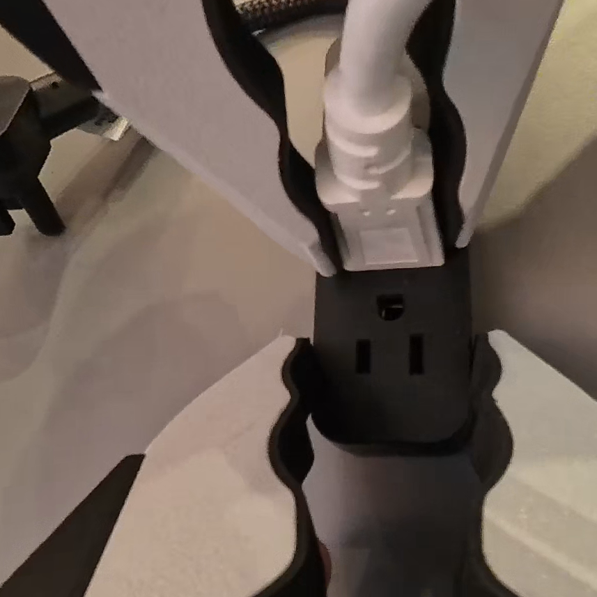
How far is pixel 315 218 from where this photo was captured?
11.5 cm

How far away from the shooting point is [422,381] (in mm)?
125

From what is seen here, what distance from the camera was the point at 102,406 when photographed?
0.178 meters

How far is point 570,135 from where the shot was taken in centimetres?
16.6

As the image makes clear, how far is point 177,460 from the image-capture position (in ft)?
0.299

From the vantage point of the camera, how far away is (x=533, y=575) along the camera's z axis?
6.2cm

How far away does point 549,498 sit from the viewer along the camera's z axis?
7.3cm
